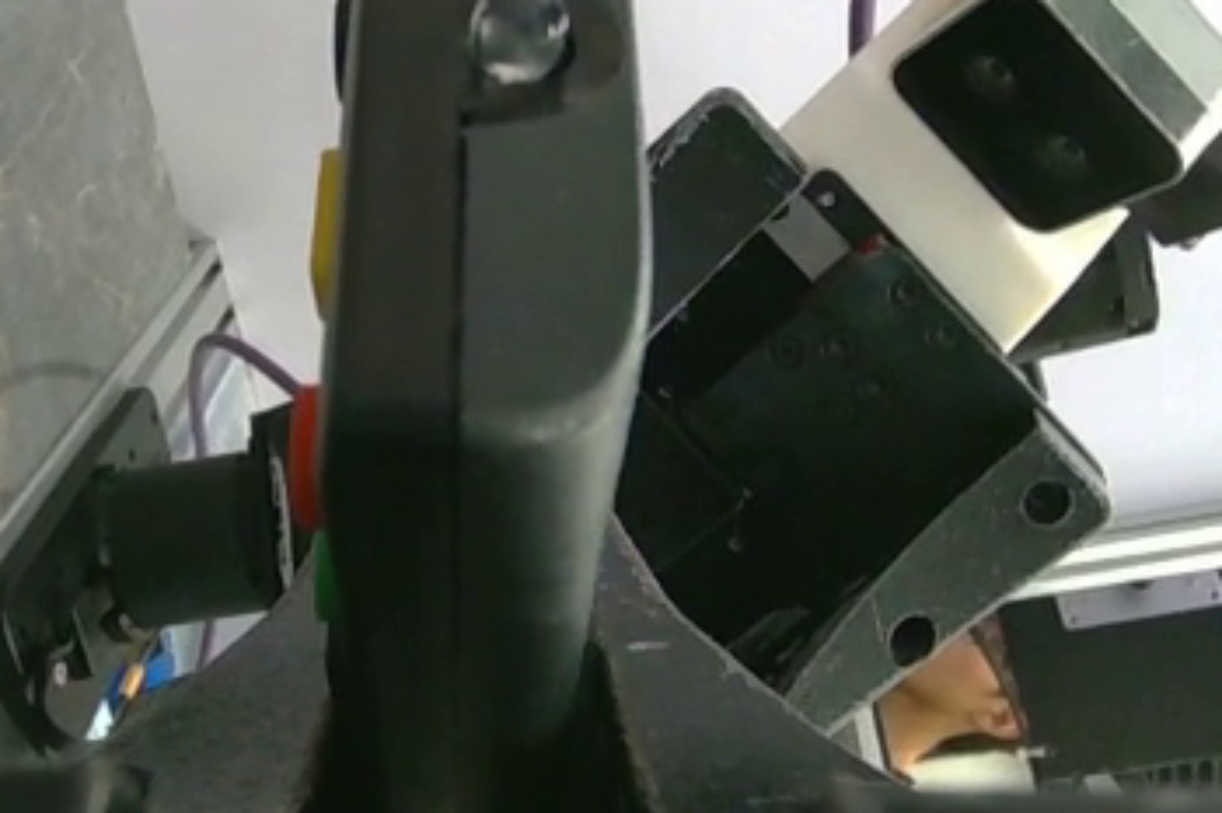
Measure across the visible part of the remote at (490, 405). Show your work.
Real span ≈ 1.2 cm
Endpoints: (327, 393), (626, 415)
Apparent span = √((626 − 327)² + (415 − 393)²) = 300 px
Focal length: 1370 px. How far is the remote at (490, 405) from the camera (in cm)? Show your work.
Distance = focal length × real span ÷ apparent span = 1370 × 1.2 ÷ 300 = 5.5 cm
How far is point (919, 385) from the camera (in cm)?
23.9
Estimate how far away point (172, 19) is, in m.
0.745
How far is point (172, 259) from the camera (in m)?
0.724
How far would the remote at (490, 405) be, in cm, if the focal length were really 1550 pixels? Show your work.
Distance = focal length × real span ÷ apparent span = 1550 × 1.2 ÷ 300 = 6.2 cm
